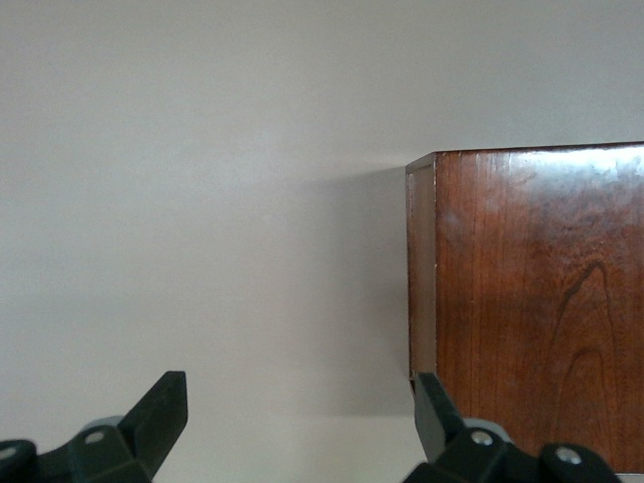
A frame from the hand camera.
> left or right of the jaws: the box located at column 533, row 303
Right
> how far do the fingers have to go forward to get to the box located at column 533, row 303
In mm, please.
228 millimeters
